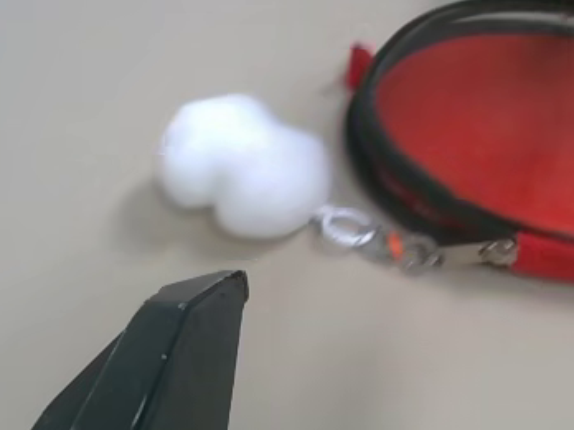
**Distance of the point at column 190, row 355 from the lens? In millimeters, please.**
Approx. 76mm.

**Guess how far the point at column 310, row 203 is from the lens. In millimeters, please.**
Approx. 236mm.

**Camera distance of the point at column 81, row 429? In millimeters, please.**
Approx. 64mm.

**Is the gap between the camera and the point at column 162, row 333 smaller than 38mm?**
No.

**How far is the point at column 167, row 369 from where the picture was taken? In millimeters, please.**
Approx. 70mm.

